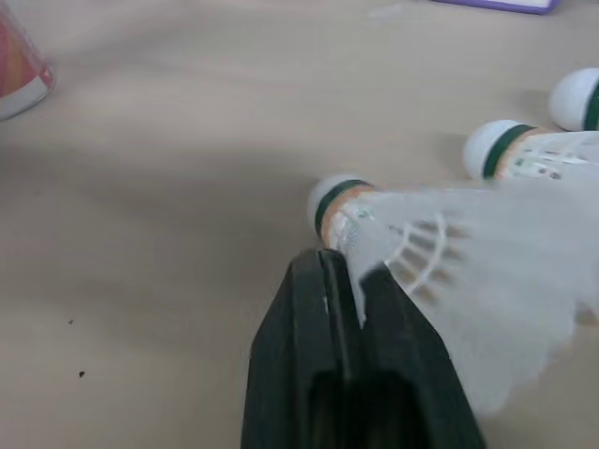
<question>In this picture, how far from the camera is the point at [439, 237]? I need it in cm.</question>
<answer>approximately 13.1cm</answer>
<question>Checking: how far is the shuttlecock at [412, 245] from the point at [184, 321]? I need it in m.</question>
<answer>approximately 0.081m</answer>
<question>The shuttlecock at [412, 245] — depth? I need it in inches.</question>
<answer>approximately 5.1in</answer>
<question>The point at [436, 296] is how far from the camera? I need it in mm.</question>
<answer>approximately 123mm</answer>
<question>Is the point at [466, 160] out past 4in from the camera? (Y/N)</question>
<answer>Y</answer>
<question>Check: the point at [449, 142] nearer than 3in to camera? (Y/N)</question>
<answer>N</answer>
